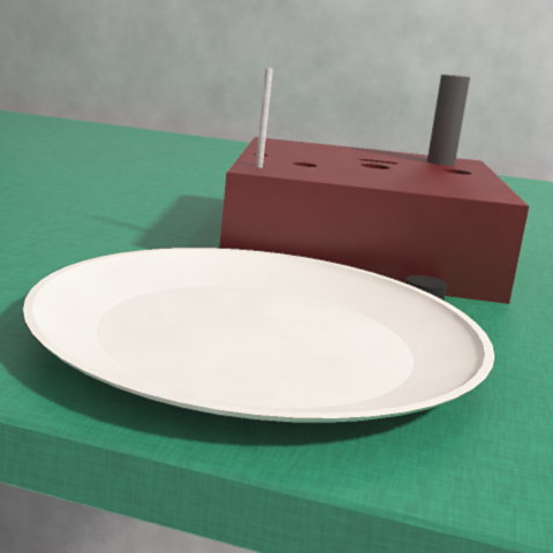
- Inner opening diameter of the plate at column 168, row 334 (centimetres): 22
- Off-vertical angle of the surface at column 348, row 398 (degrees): 88
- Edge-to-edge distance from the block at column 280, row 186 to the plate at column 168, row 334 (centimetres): 1
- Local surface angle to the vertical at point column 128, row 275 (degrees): 69
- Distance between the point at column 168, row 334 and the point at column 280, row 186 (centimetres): 15
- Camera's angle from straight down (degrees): 73
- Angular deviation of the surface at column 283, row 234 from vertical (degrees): 0
